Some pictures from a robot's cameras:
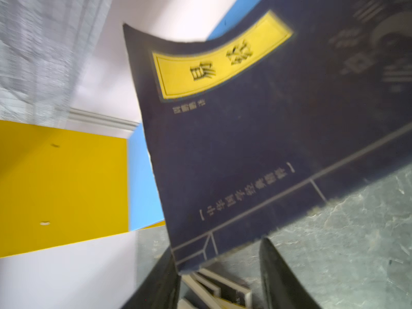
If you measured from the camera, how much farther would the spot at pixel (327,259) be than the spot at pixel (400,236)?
5.0 cm
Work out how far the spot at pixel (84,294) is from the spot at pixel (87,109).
58.5 cm
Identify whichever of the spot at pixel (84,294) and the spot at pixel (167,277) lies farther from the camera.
the spot at pixel (84,294)
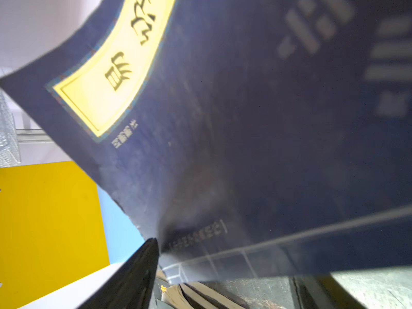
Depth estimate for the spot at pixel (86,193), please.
35.7 cm
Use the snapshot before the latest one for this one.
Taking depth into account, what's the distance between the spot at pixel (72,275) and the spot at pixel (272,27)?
81.3 cm
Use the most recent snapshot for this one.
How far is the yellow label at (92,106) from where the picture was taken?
10.0 cm
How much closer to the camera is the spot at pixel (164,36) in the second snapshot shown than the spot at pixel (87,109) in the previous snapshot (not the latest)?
58.0 cm
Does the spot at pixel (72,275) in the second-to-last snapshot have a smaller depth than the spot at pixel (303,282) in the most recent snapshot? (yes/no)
no
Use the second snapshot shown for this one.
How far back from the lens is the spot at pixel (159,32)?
7.8 cm
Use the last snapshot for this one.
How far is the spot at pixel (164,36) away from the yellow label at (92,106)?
5.5 cm
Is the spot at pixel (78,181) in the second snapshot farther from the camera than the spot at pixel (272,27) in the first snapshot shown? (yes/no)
yes
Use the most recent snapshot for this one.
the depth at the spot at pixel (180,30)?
7.2 cm
